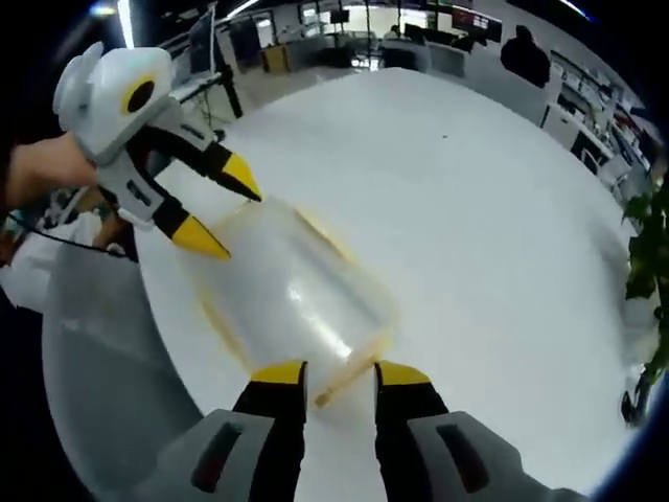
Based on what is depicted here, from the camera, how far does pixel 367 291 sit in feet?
0.747

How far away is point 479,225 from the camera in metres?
0.259

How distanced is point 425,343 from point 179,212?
244mm

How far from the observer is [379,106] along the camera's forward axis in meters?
0.460

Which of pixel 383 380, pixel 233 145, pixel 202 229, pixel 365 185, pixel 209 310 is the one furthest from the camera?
pixel 233 145

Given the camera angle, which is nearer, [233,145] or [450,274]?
[450,274]

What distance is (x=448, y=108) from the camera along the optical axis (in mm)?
467

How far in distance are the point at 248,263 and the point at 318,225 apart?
9.9 centimetres

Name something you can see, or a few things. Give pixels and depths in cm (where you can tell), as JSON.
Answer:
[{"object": "seated person", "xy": [526, 54]}, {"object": "container", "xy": [287, 298], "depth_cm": 22.9}]

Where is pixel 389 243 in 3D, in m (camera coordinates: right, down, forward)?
(0.060, -0.016, 0.255)

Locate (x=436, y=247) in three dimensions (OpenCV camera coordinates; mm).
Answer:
(118, -12, 248)

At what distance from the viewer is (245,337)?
0.210 meters

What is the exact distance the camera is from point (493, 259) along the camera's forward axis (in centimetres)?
23.2

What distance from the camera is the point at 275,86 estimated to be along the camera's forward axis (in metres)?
2.785

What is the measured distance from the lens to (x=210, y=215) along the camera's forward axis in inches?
11.89

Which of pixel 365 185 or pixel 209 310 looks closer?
pixel 209 310

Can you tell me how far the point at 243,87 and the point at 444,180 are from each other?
4.541 metres

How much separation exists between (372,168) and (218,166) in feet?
0.785
